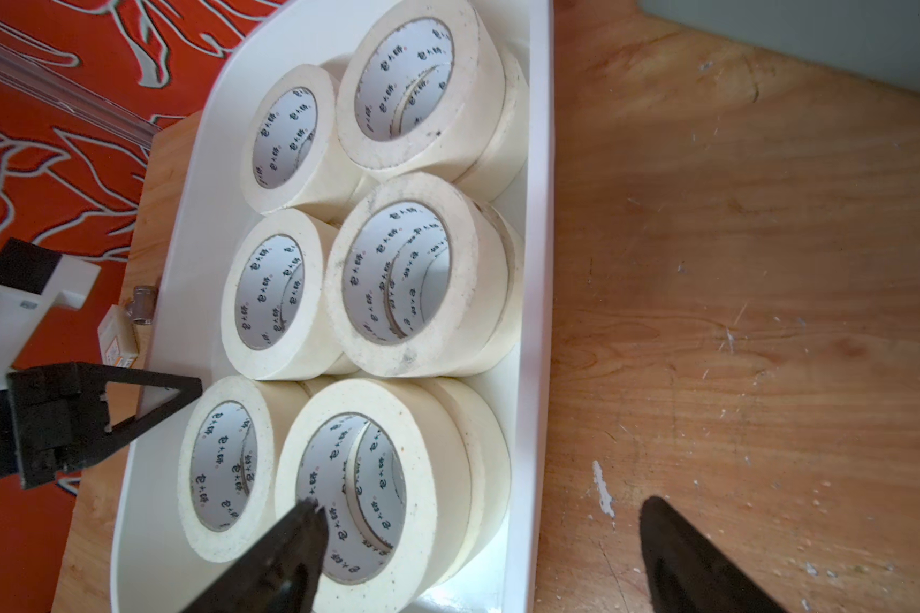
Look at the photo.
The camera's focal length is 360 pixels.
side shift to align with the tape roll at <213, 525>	left by 7.6 in
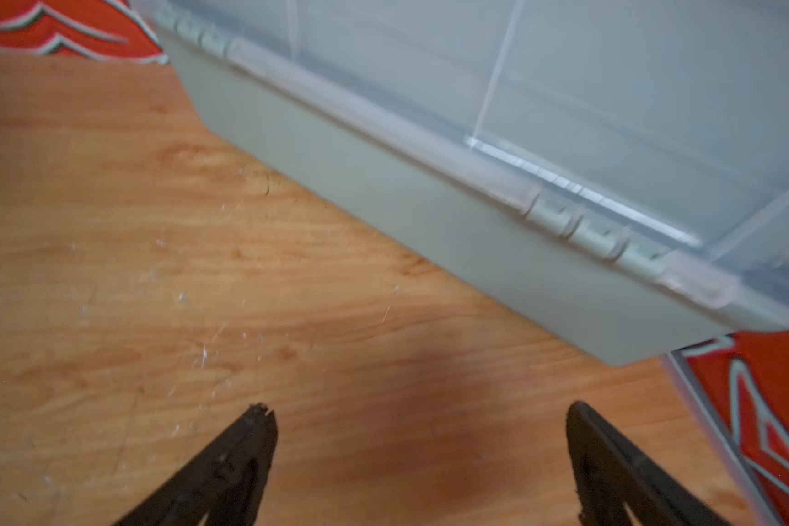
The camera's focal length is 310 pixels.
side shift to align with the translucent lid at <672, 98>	right by 3.6 in
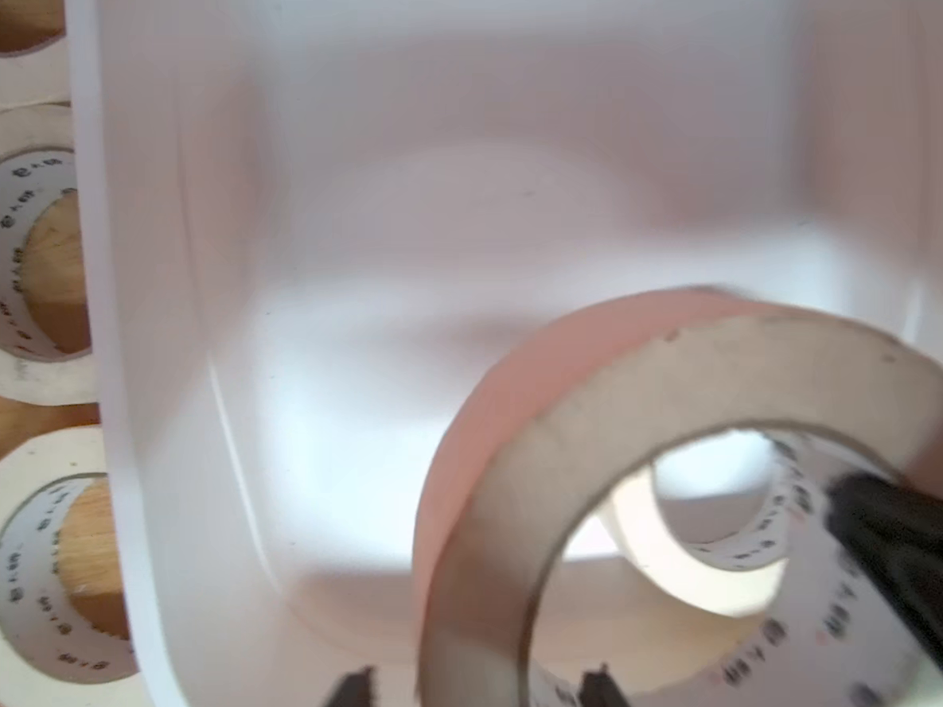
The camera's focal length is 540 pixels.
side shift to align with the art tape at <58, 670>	left by 6.7 in
